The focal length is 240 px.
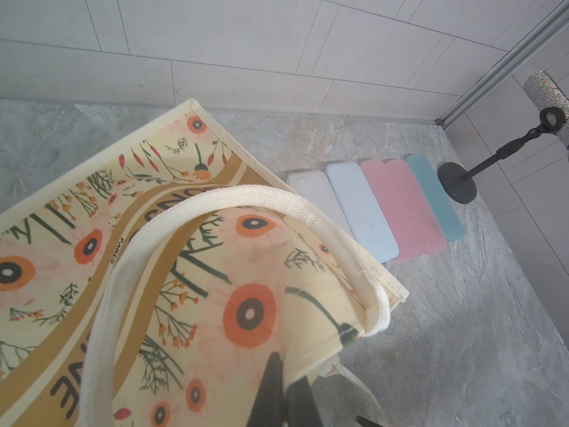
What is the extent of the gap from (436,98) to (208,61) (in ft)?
1.97

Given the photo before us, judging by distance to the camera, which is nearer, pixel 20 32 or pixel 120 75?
pixel 20 32

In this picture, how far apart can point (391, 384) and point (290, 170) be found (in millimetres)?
381

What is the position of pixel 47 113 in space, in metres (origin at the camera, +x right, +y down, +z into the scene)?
(-0.365, -0.144, 0.373)

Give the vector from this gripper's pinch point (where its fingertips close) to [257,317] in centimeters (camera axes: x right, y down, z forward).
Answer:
(-1.4, -0.4, 2.8)

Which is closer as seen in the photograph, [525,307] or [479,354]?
[479,354]

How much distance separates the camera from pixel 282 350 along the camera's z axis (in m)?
0.09

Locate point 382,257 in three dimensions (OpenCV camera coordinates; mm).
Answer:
(178, 77, 427)

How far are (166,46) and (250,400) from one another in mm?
452

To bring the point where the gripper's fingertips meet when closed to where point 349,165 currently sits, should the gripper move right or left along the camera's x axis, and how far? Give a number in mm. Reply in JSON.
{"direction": "right", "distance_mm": 133}

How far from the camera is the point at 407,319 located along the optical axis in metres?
0.42

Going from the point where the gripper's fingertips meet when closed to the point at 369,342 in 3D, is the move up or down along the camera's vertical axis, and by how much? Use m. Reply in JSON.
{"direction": "down", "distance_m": 0.142}

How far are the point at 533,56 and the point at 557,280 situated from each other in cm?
51.7

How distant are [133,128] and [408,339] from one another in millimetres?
575

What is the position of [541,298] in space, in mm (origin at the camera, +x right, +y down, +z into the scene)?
(664, 205, 604)

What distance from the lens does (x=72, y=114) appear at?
1.262ft

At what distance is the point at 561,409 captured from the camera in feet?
1.46

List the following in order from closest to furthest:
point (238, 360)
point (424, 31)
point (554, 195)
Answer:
point (238, 360), point (424, 31), point (554, 195)

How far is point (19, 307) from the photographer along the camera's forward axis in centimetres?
19.6

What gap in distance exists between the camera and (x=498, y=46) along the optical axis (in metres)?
0.57

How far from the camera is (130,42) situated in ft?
1.18

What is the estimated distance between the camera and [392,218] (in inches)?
19.42

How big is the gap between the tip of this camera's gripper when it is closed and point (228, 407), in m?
0.04

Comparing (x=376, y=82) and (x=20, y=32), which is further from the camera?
(x=376, y=82)

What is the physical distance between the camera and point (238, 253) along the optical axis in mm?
145

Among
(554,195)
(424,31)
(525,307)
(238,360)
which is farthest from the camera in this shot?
(554,195)

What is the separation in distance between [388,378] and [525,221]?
58.9 cm
